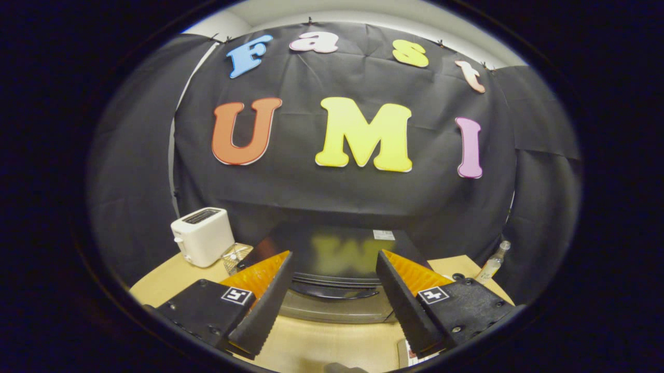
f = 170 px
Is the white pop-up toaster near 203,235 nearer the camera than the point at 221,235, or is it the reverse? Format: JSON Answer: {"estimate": "white pop-up toaster near 203,235"}
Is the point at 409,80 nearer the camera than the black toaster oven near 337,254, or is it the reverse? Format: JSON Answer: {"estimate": "black toaster oven near 337,254"}
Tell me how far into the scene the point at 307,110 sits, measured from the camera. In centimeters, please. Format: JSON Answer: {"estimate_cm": 55.7}
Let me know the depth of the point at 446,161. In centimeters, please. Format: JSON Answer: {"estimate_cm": 55.2}
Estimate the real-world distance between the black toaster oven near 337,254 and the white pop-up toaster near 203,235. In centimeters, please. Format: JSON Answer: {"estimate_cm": 39.6}
